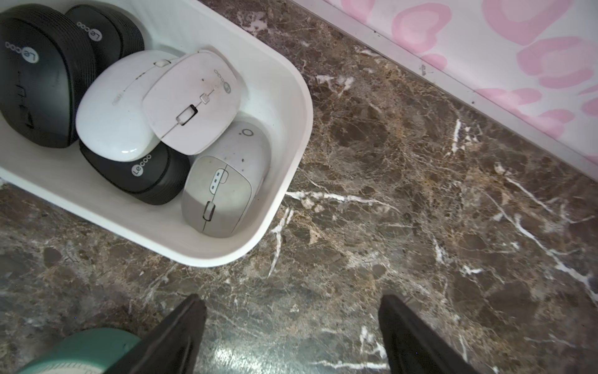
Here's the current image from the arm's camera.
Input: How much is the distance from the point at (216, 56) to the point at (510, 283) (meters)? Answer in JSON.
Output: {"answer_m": 0.413}
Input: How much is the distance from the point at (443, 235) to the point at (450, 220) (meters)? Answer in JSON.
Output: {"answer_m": 0.020}
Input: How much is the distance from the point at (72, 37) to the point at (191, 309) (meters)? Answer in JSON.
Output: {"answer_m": 0.209}
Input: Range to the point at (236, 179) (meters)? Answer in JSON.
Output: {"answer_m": 0.183}
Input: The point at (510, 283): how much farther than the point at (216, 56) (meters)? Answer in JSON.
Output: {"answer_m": 0.079}
